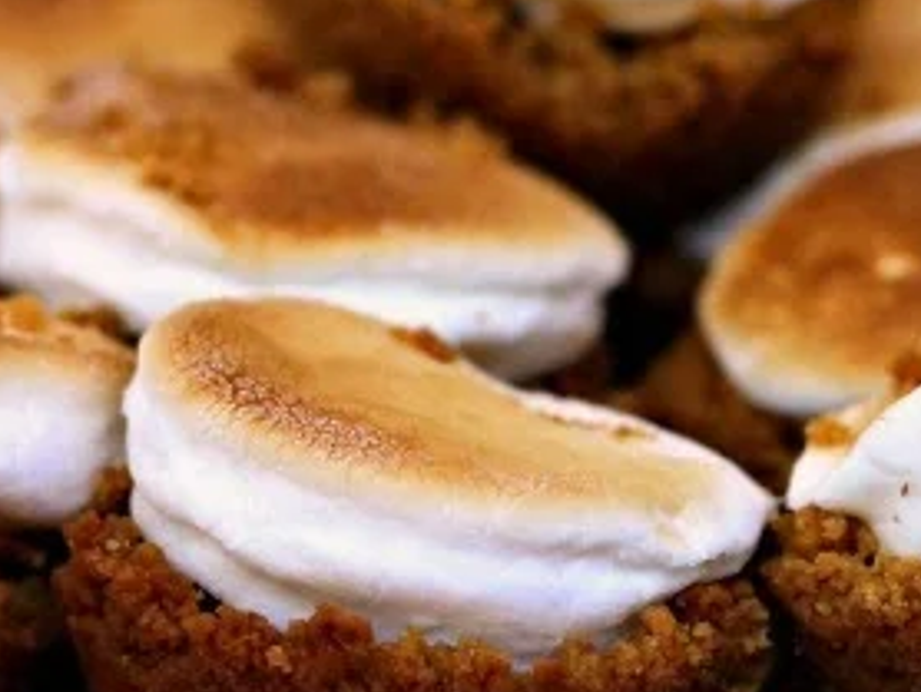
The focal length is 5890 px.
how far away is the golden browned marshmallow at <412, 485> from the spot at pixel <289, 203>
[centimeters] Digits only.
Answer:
3.7
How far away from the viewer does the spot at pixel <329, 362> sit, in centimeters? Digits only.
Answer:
32.3
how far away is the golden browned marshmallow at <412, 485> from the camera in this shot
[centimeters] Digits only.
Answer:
31.2
